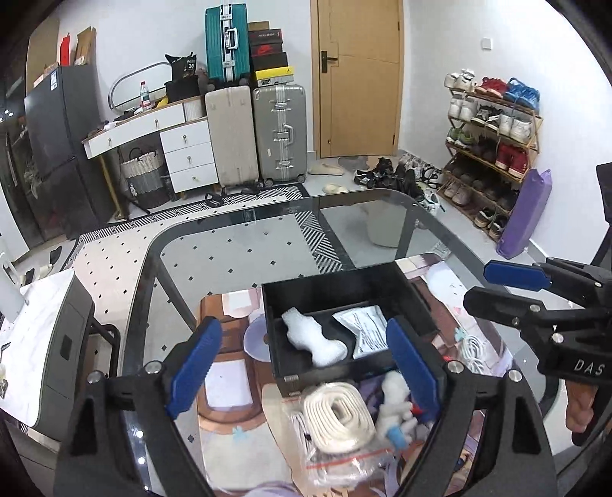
Query: I need to know: is point (453, 222) over 2.4 meters from the camera?
Result: No.
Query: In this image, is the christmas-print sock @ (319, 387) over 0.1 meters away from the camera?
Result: I can't find the christmas-print sock in this picture.
Query: Looking at this photo, what's the depth of point (145, 206) in metres?
Result: 1.50 meters.
Query: Next, the distance between the printed mat @ (229, 432) and point (212, 400). Give it in metres.
Result: 0.05 meters.
